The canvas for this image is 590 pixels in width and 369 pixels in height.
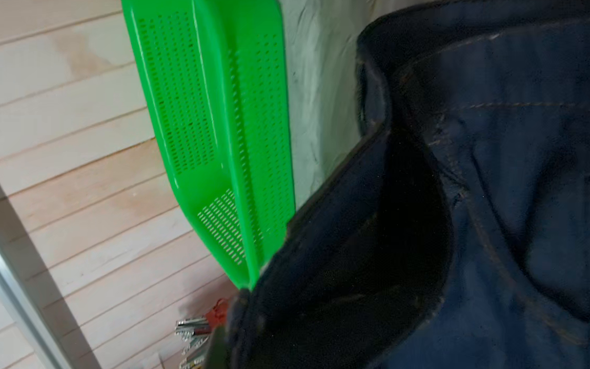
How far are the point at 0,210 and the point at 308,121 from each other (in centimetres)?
43.6

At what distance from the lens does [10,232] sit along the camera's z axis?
0.46m

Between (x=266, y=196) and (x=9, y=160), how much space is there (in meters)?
0.35

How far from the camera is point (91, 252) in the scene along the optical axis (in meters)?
0.55

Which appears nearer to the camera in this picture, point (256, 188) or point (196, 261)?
point (256, 188)

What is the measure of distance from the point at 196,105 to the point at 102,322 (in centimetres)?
42.1

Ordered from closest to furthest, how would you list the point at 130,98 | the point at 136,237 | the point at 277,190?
the point at 277,190, the point at 130,98, the point at 136,237

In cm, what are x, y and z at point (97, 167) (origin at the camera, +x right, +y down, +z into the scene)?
(-30.3, -2.3, 49.7)

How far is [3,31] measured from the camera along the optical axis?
1.148 feet

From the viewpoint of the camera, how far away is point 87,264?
55.9cm

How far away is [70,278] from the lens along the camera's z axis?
550mm

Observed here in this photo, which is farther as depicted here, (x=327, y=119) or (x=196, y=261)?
(x=196, y=261)

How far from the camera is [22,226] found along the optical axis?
0.46m

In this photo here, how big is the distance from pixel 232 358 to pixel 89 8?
0.47m

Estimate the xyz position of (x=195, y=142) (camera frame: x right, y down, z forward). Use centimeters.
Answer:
(-16.8, -6.5, 56.4)

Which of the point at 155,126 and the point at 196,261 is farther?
the point at 196,261

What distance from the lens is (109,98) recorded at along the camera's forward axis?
46.4cm

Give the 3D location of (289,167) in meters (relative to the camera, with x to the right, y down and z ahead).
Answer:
(-0.011, -0.020, 0.421)

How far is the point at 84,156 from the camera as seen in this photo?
0.48 m

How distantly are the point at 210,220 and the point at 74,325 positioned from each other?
31.4cm

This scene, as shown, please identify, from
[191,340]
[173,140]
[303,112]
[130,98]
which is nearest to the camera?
[303,112]

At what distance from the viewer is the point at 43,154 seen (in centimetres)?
43.9

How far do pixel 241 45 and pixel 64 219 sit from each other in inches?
15.97
